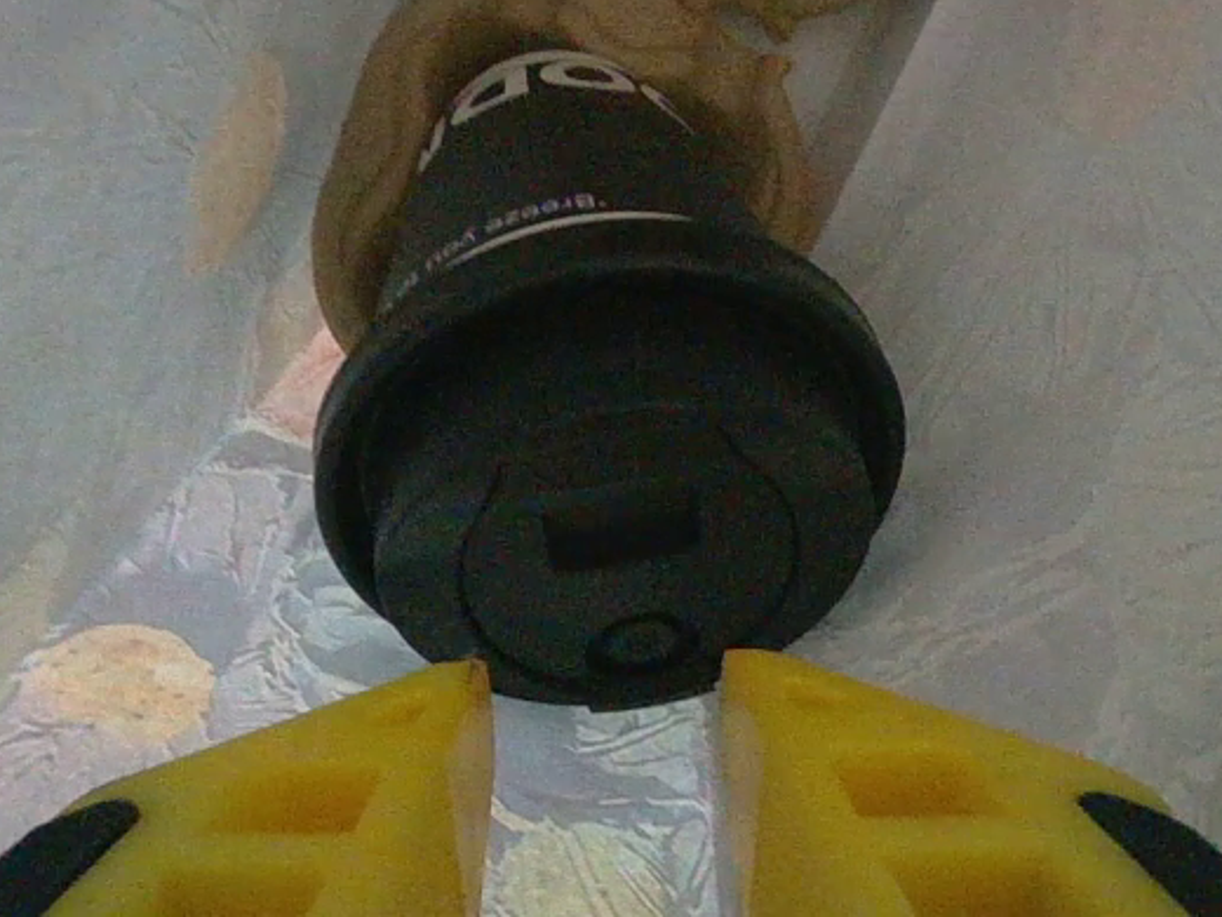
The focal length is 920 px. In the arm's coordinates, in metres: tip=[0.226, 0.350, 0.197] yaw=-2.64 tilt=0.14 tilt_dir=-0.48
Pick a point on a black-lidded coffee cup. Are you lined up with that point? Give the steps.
Black-lidded coffee cup: at (595, 426)
Spot straight below the gripper: (620, 571)
Gap right in the image ≈ -0.002 m
Gap up in the image ≈ 0.023 m
Image right, in the arm's axes = (cos(yaw), sin(yaw)) = (cos(-2.64), sin(-2.64)) = (-0.877, -0.481)
Image up, in the arm's axes = (-sin(yaw), cos(yaw)) = (0.481, -0.877)
Move = gap right * image right + gap up * image up = -0.002 * (-0.877, -0.481) + 0.023 * (0.481, -0.877) = (0.013, -0.019) m
New position = tip + move = (0.226, 0.350) + (0.013, -0.019) = (0.239, 0.331) m
Distance to move = sqrt(0.013^2 + (-0.019)^2) = 0.023 m
Lined up (within 0.02 m)? 0.023 >= 0.02, so no
